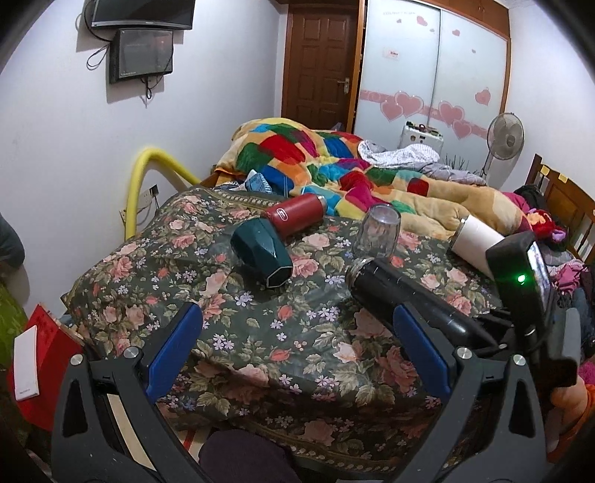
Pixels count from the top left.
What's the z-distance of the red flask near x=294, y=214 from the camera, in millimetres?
391

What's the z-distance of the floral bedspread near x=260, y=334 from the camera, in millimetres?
269

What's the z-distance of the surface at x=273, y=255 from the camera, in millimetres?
302

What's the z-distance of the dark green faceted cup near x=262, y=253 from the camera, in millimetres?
304

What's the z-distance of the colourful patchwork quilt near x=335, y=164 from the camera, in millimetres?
945

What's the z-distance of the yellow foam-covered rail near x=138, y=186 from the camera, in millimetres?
990

